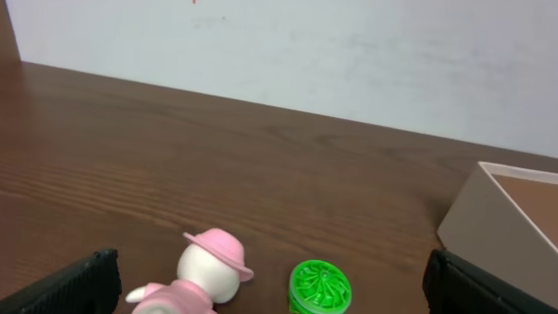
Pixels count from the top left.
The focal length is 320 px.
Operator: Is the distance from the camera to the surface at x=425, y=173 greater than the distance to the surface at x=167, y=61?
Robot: no
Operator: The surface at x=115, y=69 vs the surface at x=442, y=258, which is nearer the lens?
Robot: the surface at x=442, y=258
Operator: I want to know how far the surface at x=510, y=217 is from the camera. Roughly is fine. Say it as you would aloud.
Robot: twenty-seven centimetres
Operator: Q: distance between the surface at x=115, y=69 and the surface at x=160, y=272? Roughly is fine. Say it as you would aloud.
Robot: forty-seven centimetres
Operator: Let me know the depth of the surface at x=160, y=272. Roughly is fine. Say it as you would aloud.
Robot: twenty-eight centimetres
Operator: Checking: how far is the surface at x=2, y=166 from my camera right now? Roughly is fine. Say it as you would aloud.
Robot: thirty-five centimetres
